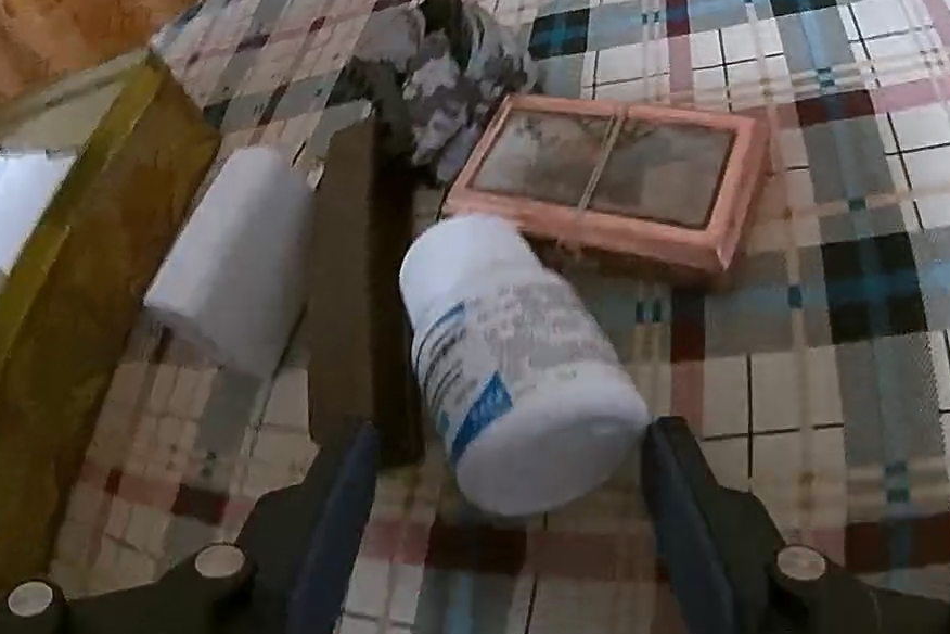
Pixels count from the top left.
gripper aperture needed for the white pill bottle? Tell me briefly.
Maybe 3.3 centimeters.
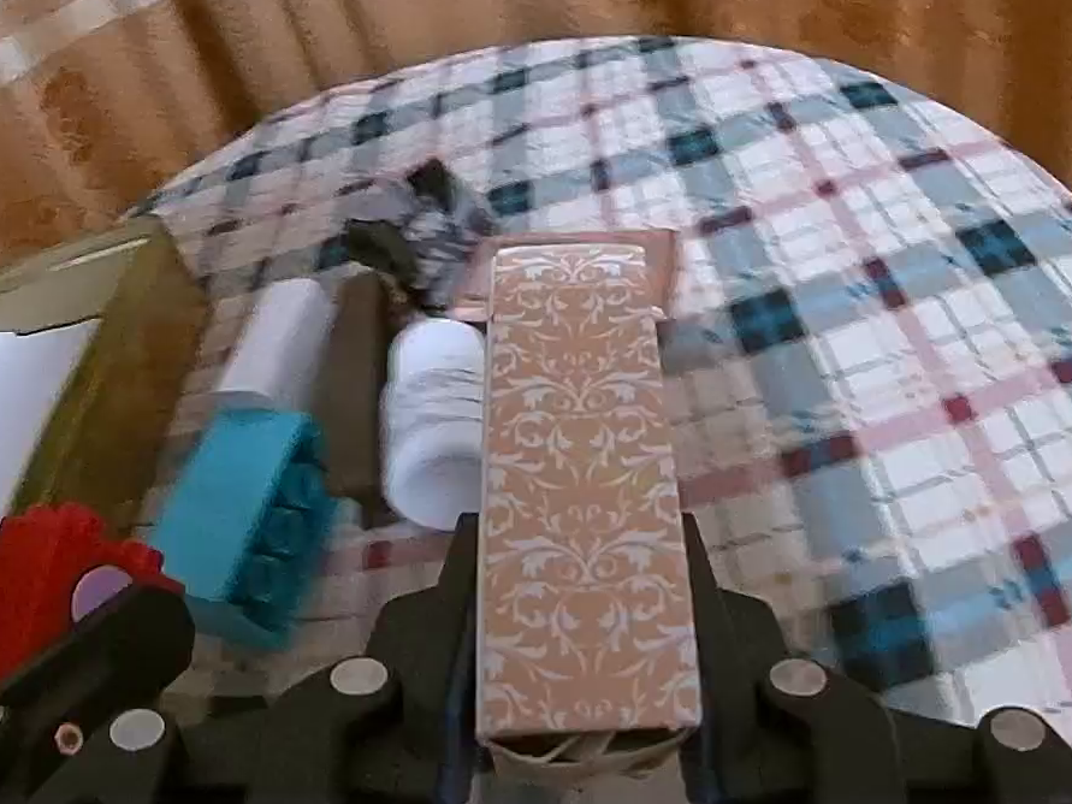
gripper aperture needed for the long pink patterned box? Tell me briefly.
Maybe 2.4 centimeters.
